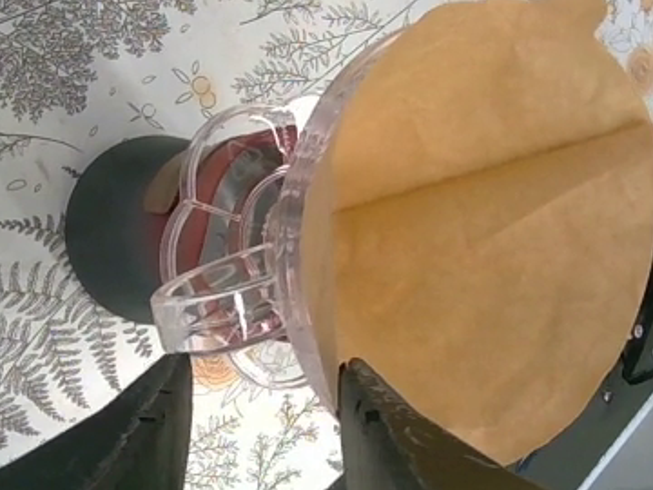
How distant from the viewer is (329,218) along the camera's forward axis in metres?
0.145

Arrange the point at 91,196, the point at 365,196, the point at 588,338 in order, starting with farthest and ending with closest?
1. the point at 91,196
2. the point at 365,196
3. the point at 588,338

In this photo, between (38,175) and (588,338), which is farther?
(38,175)

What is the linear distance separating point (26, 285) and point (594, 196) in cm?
23.9

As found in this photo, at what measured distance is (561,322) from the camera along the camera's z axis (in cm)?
19.3

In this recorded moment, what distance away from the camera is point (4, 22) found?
302 mm

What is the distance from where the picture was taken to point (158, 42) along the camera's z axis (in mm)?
343

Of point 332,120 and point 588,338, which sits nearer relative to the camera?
point 332,120

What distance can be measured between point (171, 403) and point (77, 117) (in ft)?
0.798

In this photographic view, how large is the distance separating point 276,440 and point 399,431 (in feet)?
0.997

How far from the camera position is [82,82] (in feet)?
1.058

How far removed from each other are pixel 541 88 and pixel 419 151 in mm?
35

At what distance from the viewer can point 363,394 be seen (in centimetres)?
11.7

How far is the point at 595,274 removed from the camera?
7.57 inches

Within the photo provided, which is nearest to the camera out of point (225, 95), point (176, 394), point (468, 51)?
point (176, 394)

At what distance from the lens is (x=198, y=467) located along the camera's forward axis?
36.1cm

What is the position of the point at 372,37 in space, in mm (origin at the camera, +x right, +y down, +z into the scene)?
(26, -120, 419)

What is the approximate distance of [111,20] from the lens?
0.329m

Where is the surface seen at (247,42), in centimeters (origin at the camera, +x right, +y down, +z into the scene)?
(-4.2, -10.5, 37.1)

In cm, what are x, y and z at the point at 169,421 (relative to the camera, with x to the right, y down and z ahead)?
(-2.5, 2.8, 10.9)

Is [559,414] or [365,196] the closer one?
[559,414]

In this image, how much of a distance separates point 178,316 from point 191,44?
216 mm

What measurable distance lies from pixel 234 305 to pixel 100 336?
187 mm
